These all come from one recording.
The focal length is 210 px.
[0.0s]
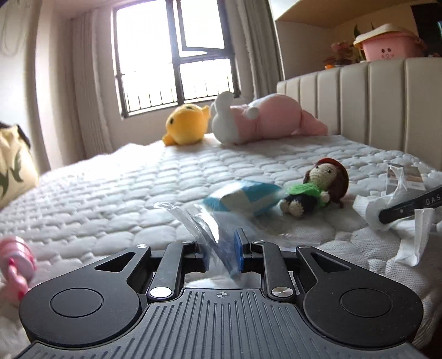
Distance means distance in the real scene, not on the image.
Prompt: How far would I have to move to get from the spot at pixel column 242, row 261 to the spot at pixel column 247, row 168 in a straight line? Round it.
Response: 47 cm

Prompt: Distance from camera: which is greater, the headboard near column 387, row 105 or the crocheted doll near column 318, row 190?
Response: the headboard

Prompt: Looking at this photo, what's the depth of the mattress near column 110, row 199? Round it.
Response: 49 cm

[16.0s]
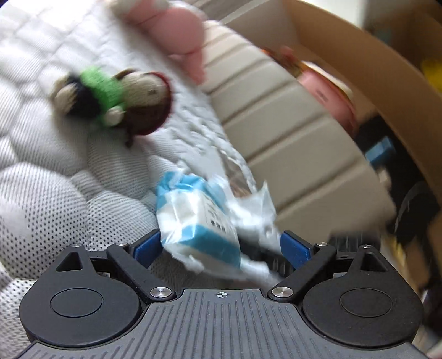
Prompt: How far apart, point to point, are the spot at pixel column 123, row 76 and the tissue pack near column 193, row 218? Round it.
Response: 15 cm

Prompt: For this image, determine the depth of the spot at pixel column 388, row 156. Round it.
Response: 56 cm

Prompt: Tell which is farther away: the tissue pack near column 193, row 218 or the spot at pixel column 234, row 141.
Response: the spot at pixel column 234, row 141

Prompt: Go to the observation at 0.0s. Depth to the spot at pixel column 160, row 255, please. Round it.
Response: 9 cm

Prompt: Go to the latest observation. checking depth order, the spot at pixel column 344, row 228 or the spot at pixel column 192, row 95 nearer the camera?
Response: the spot at pixel column 344, row 228

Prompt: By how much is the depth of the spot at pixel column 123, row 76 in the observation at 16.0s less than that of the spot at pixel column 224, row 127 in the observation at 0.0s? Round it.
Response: 66 cm

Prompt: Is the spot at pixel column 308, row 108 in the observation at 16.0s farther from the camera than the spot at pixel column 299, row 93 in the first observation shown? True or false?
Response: false

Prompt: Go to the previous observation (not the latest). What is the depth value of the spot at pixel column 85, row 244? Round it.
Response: 29 cm

